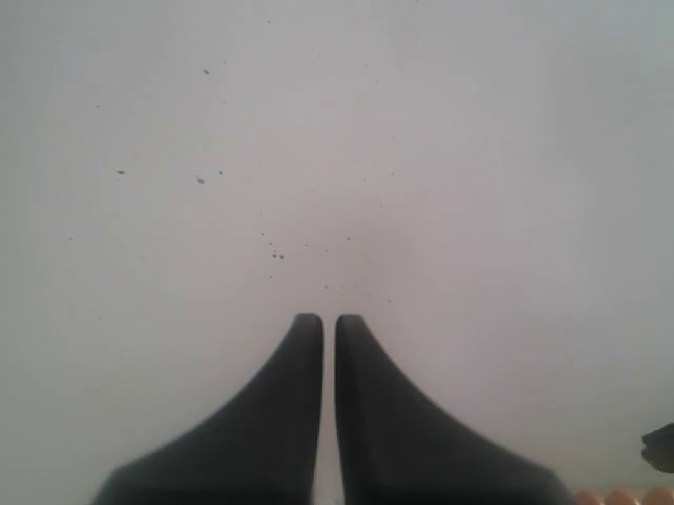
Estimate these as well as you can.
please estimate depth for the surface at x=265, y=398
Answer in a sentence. It's about 7.7 cm away.
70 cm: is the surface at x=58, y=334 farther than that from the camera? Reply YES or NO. NO
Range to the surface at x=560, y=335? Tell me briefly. Approximately 36.6 cm.
